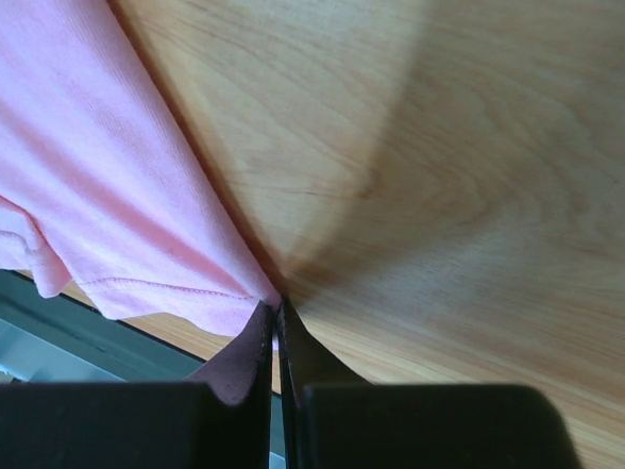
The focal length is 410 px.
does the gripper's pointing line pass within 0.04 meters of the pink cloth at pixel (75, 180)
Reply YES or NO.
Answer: NO
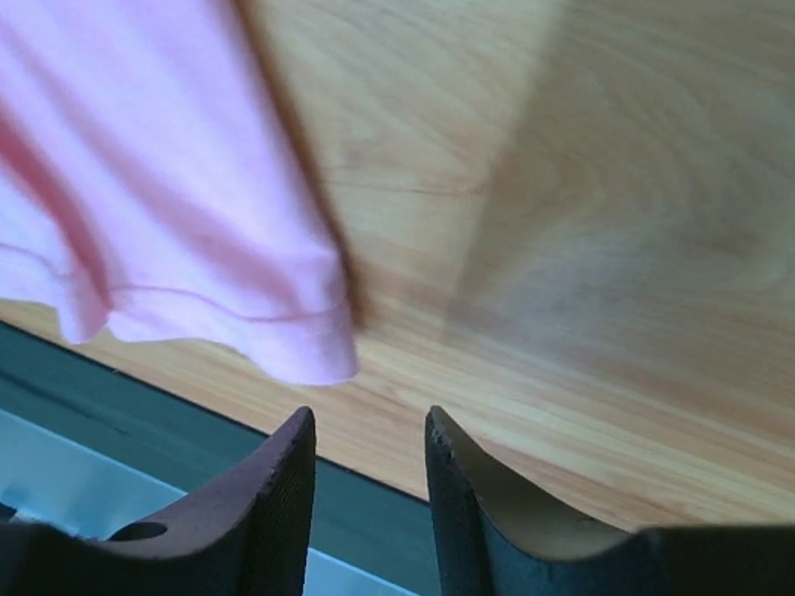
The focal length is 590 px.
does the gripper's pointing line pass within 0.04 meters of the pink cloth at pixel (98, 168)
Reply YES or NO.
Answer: NO
